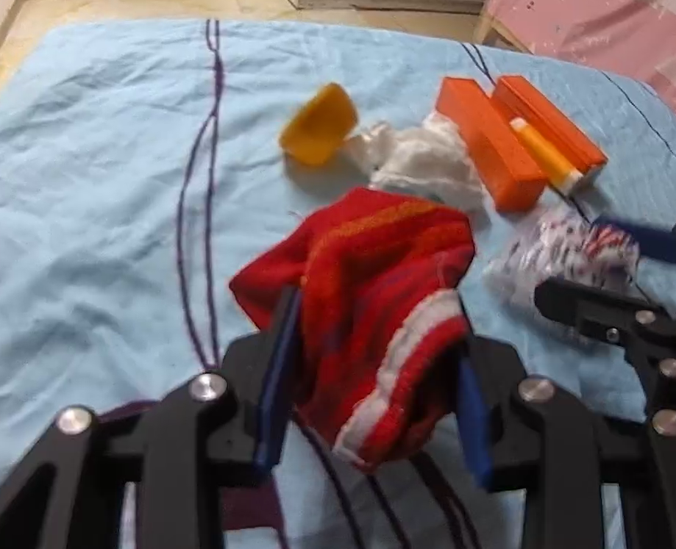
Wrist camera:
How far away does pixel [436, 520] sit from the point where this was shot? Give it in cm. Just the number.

13.0

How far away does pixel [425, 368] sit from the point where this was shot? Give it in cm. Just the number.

9.6

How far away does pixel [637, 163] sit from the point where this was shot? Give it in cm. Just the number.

27.8

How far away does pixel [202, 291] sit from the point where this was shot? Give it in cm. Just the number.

16.6

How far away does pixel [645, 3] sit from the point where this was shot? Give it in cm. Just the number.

104.6

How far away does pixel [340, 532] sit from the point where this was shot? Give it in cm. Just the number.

12.5

